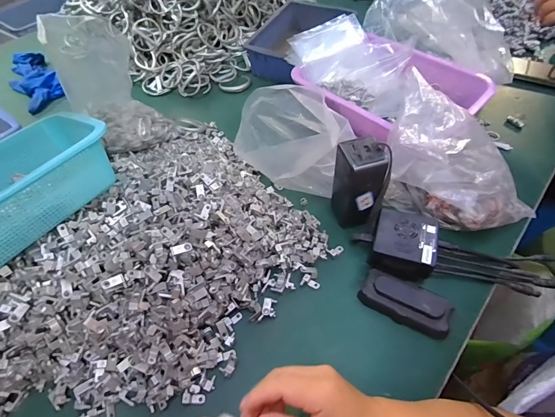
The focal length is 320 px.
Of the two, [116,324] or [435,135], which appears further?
[435,135]

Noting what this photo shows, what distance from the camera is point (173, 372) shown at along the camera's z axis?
361 millimetres

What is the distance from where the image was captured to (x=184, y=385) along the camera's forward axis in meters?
0.36

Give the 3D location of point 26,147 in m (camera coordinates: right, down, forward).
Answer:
(-0.357, -0.087, 0.454)

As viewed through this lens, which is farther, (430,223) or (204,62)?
(204,62)

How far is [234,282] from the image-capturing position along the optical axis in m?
0.40

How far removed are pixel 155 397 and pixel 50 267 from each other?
184 mm

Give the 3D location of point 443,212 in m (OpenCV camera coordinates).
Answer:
(0.229, 0.006, 0.443)

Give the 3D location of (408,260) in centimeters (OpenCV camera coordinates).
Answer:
(16.0, 6.4, 39.3)

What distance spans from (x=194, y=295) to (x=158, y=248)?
0.07 metres

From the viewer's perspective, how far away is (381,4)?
0.68 m

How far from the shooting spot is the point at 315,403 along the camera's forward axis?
0.26 metres

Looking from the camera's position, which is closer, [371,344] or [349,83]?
[371,344]

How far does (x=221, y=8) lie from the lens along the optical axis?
0.77m

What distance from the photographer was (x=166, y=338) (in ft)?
1.20

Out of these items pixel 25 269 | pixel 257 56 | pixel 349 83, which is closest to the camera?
pixel 25 269

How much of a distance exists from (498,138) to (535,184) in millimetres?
101

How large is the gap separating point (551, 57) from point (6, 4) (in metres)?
2.71

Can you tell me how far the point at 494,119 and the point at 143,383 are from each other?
0.71 meters

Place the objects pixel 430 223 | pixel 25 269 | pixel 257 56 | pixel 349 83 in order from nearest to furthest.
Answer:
1. pixel 25 269
2. pixel 430 223
3. pixel 349 83
4. pixel 257 56

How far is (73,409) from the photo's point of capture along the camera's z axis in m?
0.36

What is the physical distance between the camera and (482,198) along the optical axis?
1.360 ft

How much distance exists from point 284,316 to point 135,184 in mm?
262
